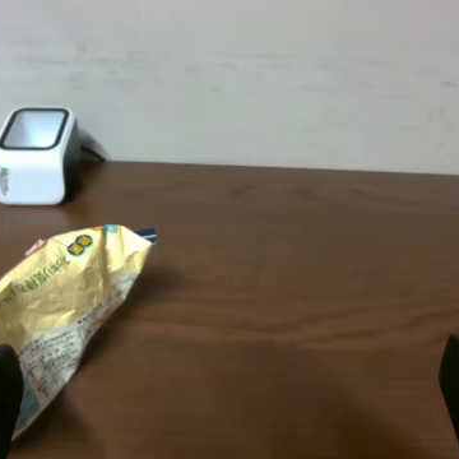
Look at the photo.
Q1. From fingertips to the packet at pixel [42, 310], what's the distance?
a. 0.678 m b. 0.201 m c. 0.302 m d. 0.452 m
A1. b

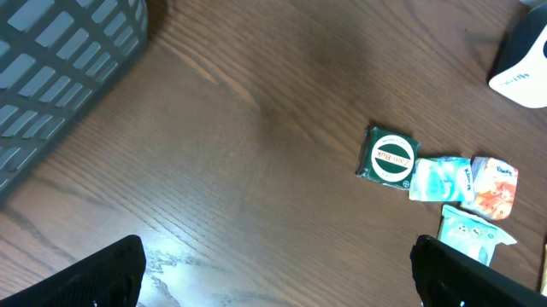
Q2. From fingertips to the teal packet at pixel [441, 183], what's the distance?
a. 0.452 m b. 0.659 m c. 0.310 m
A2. c

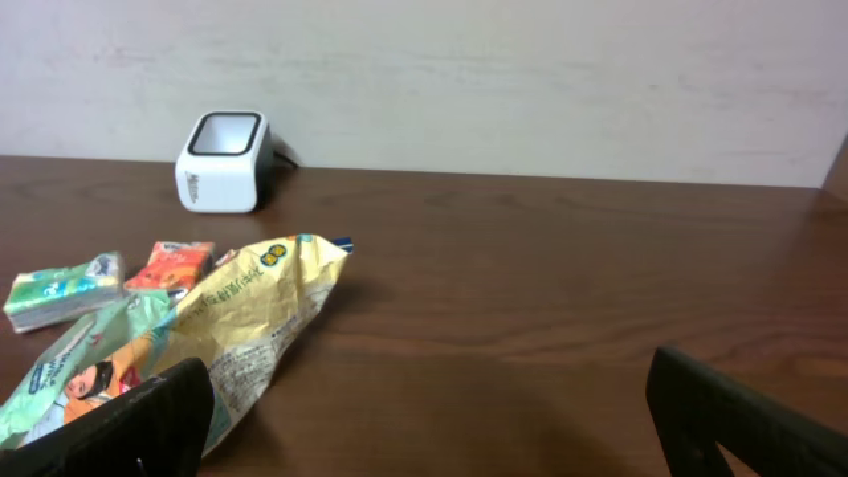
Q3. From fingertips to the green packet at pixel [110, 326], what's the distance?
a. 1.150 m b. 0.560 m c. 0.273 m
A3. c

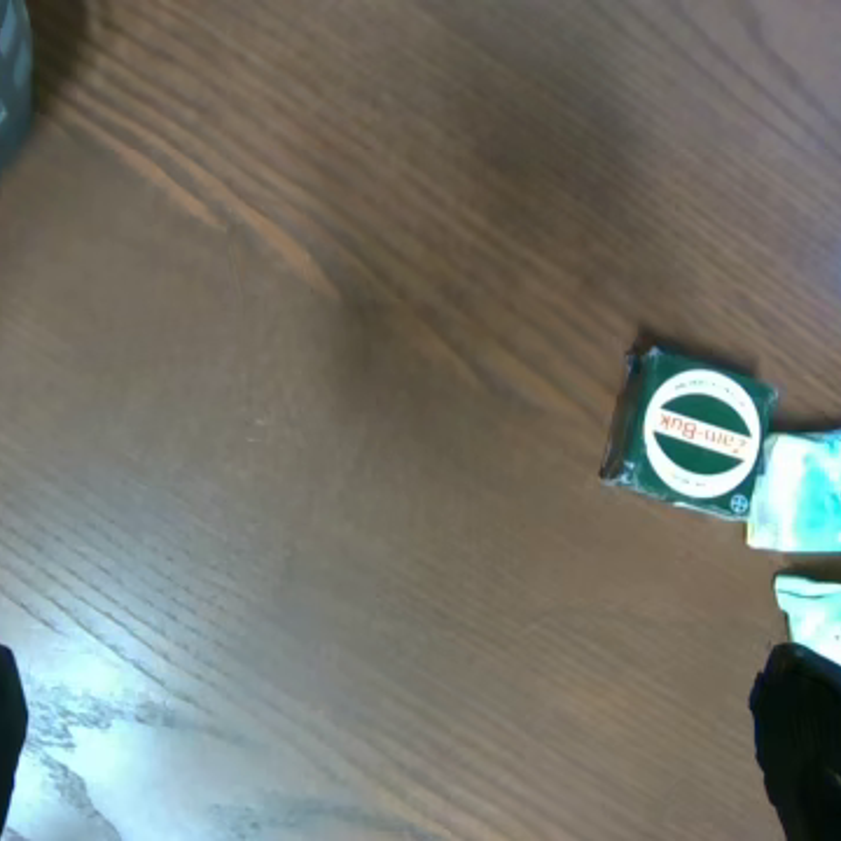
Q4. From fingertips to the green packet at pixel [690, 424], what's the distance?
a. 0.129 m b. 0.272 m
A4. b

